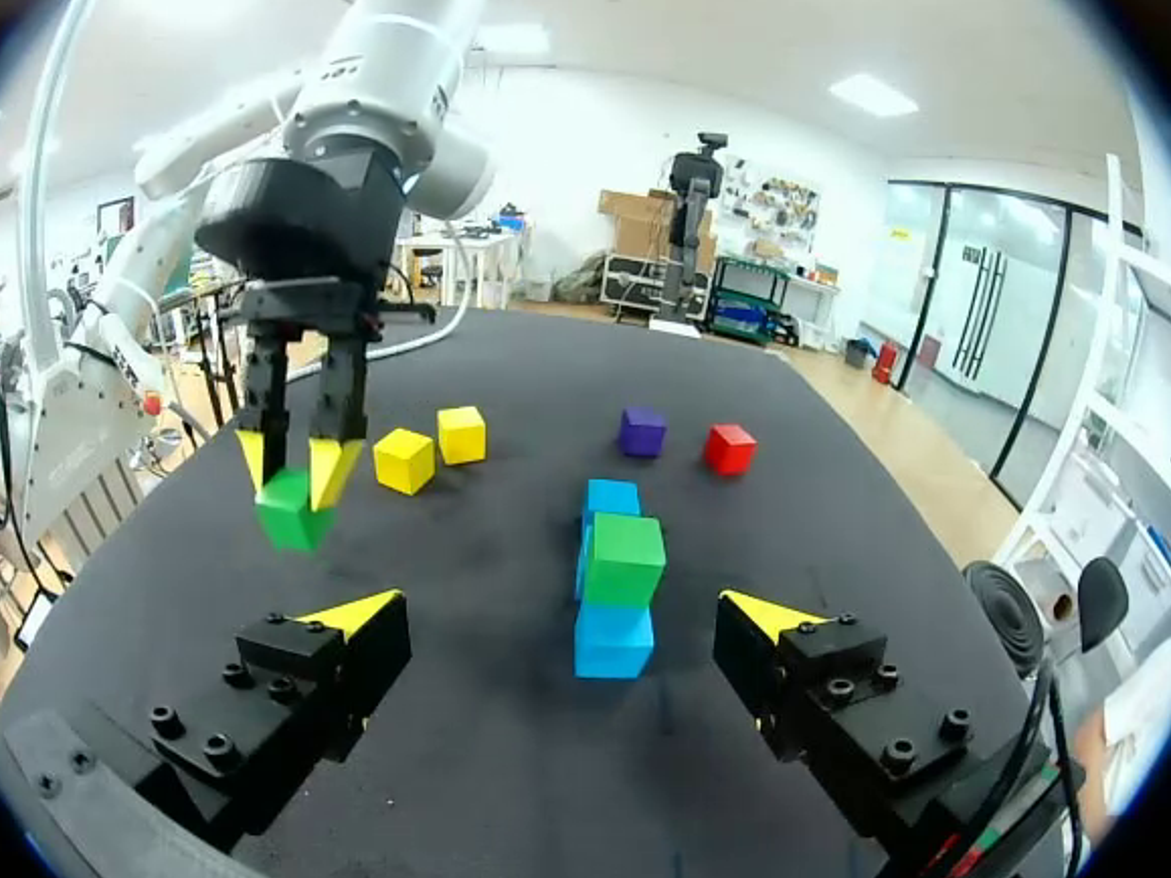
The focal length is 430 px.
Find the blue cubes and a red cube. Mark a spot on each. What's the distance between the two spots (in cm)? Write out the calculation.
Blue cubes: at (613, 638), depth ≈ 16.6 cm
Red cube: at (729, 448), depth ≈ 33.0 cm
Gap in the image plane ≈ 13.3 cm
Depth gap = 33.0 − 16.6 = 16.4 cm
Straight-line distance = √(gap in the image plane² + depth gap²) = √(13.3² + 16.4²) = 21.1 cm
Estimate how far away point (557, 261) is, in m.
4.04
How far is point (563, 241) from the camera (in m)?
3.94
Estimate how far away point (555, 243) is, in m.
3.95
